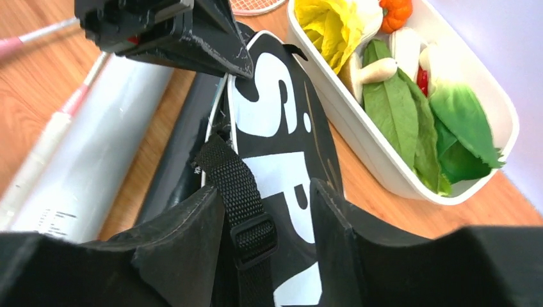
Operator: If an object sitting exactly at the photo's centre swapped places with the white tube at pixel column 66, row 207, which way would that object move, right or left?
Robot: Left.
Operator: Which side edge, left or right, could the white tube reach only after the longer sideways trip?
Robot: Right.
